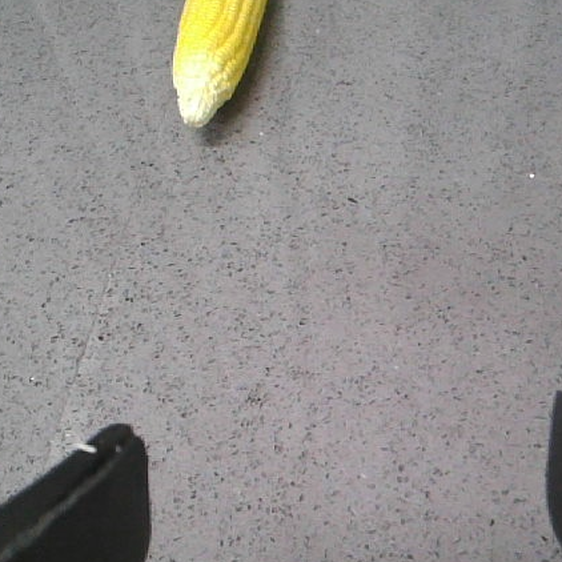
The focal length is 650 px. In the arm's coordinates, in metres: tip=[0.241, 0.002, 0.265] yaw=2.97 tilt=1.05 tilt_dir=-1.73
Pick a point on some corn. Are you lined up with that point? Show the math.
Corn: pixel (224, 12)
Going straight down, the gripper lands: below the image
Error right in the image ~ -0.077 m
Error up in the image ~ 0.349 m
Image right, in the arm's axes = (cos(yaw), sin(yaw)) = (cos(2.97), sin(2.97)) = (-0.985, 0.171)
Image up, in the arm's axes = (-sin(yaw), cos(yaw)) = (-0.171, -0.985)
Move = error right * image right + error up * image up = -0.077 * (-0.985, 0.171) + 0.349 * (-0.171, -0.985) = (0.016, -0.357) m
Goal = tip + move = (0.241, 0.002) + (0.016, -0.357) = (0.257, -0.355) m
Distance to move = sqrt(0.016**2 + (-0.357)**2) = 0.357 m
Lined up (within 0.02 m)? 0.357 >= 0.02, so no
